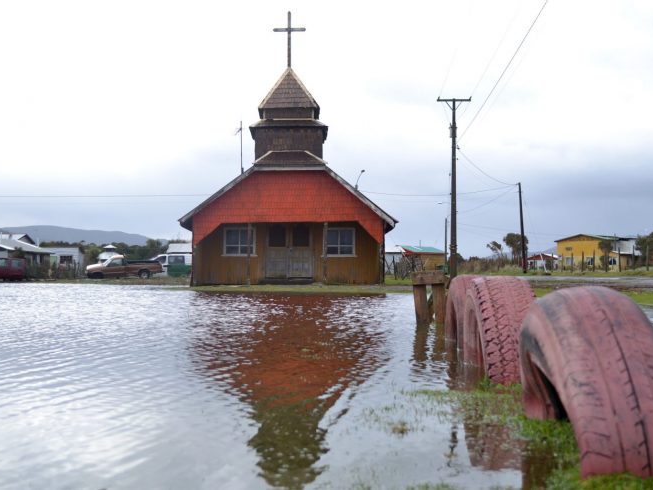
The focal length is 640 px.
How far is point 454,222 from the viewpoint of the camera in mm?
30936

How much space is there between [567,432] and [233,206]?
25.0 m

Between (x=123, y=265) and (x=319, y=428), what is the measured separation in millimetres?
41893

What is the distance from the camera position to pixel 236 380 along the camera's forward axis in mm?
6459

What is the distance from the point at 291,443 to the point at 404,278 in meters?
35.3

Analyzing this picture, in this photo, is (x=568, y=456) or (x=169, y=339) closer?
(x=568, y=456)

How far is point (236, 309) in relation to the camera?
15274 millimetres

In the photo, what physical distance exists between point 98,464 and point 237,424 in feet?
3.71

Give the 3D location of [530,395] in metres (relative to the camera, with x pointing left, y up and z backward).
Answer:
(-1.44, -1.07, -4.53)

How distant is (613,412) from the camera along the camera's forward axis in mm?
3182

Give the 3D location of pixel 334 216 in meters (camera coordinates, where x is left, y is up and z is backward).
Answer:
(-0.35, 1.25, -27.85)

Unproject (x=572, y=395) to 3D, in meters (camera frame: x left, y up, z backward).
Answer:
(-1.30, -0.80, -3.38)

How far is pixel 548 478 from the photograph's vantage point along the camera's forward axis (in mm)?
3421

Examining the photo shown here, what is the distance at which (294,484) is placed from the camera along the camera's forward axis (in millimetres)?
3456

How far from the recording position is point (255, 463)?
3.81 meters

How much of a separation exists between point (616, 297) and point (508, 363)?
2.30 m

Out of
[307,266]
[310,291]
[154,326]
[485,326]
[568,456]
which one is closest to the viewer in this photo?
[568,456]

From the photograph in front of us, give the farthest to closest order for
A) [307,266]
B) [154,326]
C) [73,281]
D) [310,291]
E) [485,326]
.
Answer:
[73,281] → [307,266] → [310,291] → [154,326] → [485,326]

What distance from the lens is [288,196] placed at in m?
28.3

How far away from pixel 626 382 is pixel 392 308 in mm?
12546

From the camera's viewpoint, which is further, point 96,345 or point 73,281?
point 73,281

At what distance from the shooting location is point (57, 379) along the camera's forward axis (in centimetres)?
652

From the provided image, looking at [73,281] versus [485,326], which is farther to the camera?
[73,281]
